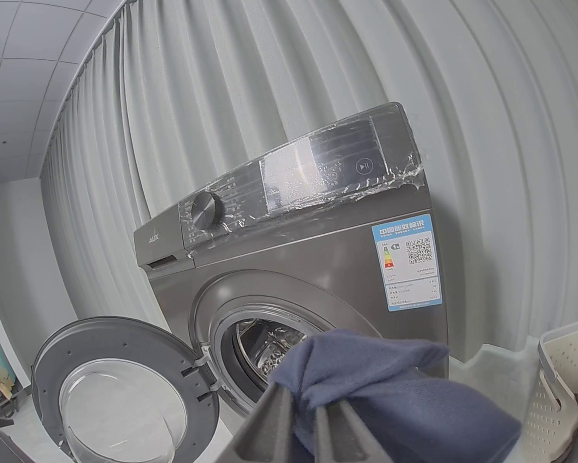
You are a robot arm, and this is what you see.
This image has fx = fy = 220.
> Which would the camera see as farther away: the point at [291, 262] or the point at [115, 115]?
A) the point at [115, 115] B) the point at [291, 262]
A) the point at [115, 115]
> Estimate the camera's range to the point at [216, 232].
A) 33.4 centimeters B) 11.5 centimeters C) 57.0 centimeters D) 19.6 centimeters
A) 33.4 centimeters
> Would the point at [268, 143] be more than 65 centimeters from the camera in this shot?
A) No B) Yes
B) Yes
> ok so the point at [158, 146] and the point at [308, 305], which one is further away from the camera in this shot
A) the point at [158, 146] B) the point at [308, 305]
A) the point at [158, 146]
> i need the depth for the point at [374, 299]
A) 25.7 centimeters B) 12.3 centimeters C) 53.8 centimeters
A) 25.7 centimeters
